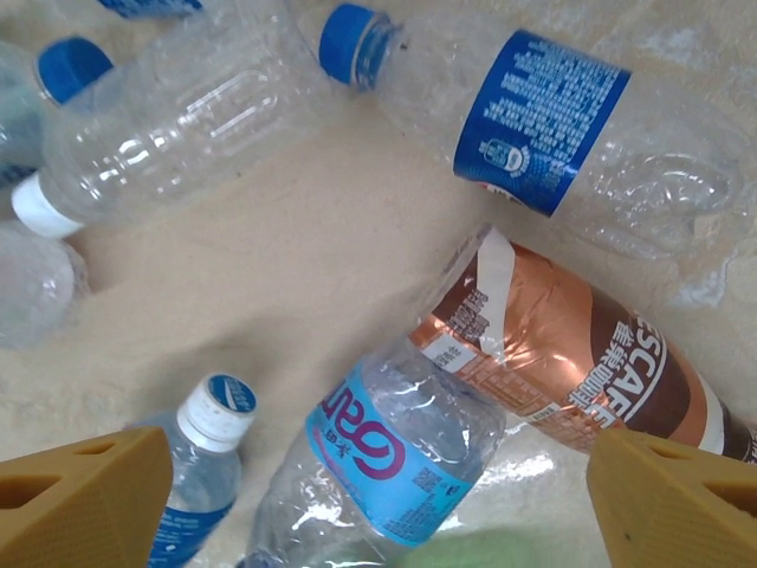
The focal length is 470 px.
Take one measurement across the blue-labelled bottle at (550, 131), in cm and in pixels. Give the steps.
Actual span ≈ 18.5 cm
Edge pixels: (320, 41), (746, 208)
Apparent span = sqrt((746 - 320)^2 + (208 - 41)^2) = 458 px
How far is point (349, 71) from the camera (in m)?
0.18
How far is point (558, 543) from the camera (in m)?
0.21
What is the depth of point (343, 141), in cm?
22.5
